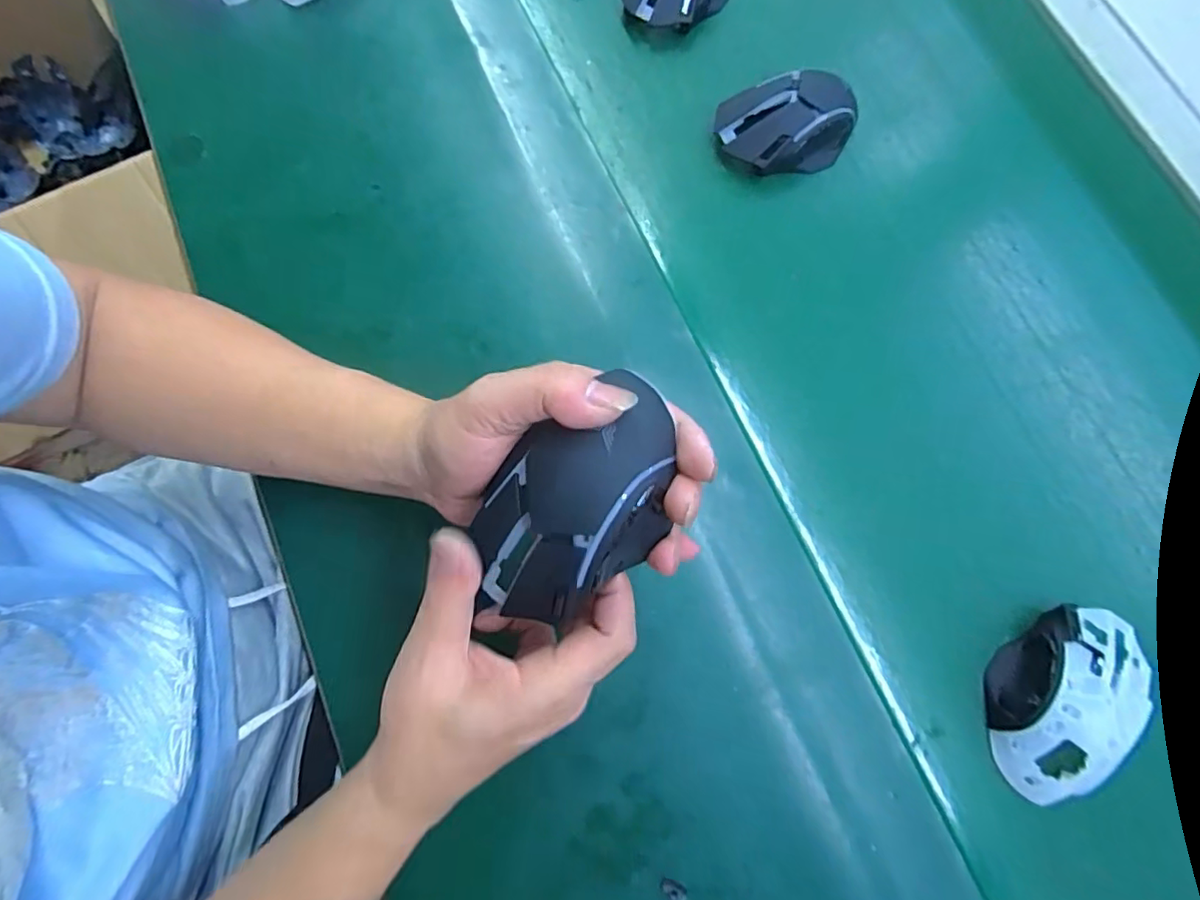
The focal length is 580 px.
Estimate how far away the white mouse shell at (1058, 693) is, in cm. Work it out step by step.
Edge pixels: (1065, 604), (1065, 801)
Physical size ≈ 11.8 cm
Apparent size = 801 − 604 = 197 px
Depth = focal length × physical size / apparent size = 580 × 11.8 / 197 = 34.7 cm
